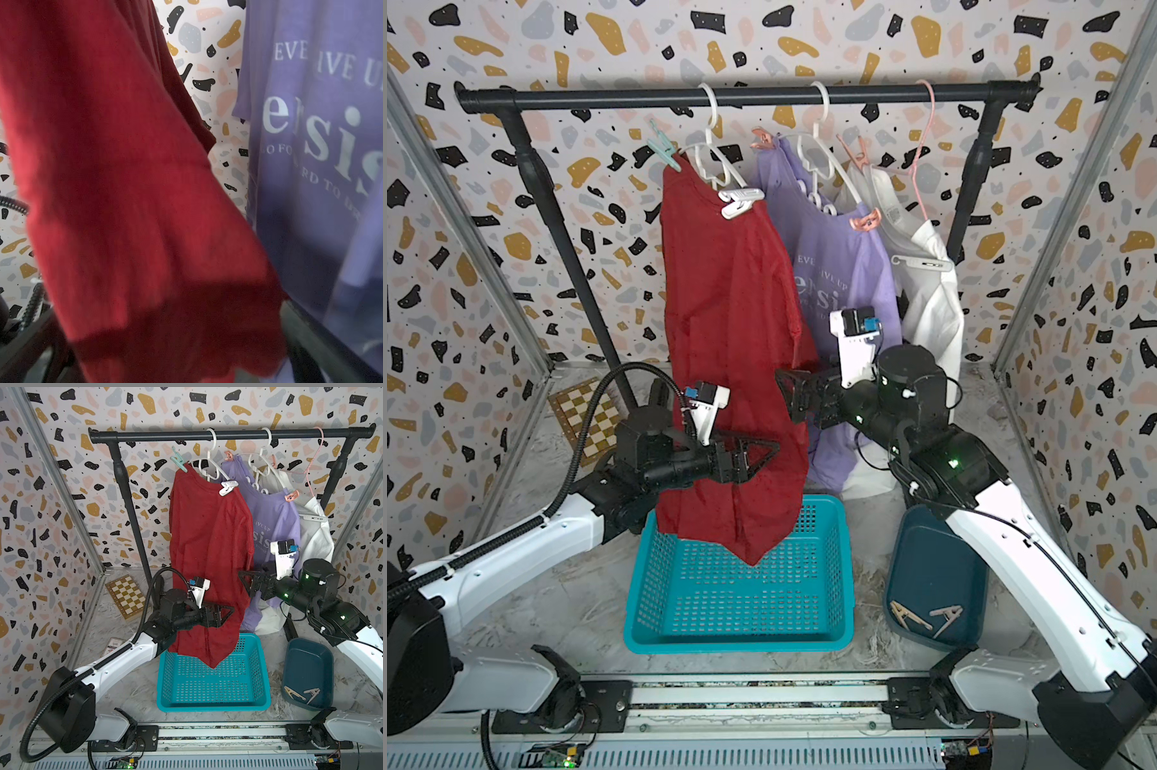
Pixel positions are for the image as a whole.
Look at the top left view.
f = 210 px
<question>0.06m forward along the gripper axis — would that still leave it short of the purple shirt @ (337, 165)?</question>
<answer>yes</answer>
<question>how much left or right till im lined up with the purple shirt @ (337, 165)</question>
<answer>Should be 115mm to the right.</answer>
